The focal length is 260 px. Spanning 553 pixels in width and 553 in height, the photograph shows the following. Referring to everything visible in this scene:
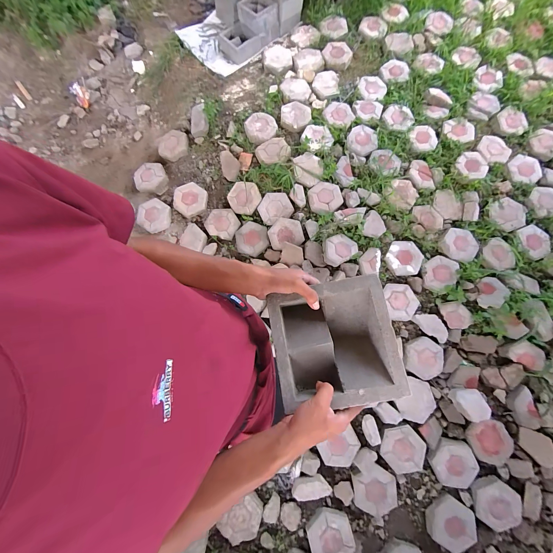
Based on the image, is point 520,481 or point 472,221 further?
point 472,221

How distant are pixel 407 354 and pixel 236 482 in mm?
1244

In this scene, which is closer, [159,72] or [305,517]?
[305,517]

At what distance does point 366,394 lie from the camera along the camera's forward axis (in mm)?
402

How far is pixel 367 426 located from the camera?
1271mm

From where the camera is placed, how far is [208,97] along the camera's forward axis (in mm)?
1721

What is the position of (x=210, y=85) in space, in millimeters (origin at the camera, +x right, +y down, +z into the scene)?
(-441, -1279, 1719)

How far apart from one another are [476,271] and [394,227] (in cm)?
50.2

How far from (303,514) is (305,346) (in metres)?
1.279

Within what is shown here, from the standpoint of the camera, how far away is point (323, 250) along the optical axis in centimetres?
150.7

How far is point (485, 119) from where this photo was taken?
1709mm

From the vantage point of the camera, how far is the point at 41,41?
1731 millimetres

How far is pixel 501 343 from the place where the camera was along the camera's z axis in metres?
1.356

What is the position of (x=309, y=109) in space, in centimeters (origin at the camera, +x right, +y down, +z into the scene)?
(21.9, -111.2, 171.5)

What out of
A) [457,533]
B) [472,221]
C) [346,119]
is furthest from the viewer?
[346,119]

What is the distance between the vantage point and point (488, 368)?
53.33 inches

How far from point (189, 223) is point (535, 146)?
2263mm

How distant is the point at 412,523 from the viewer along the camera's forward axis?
122.0cm

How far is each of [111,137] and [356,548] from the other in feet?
9.063

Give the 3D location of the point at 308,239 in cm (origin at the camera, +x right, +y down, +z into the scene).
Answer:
(19.1, -22.1, 153.5)

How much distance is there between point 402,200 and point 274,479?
1661mm

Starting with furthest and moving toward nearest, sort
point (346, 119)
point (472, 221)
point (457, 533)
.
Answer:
point (346, 119)
point (472, 221)
point (457, 533)

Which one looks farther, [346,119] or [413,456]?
[346,119]
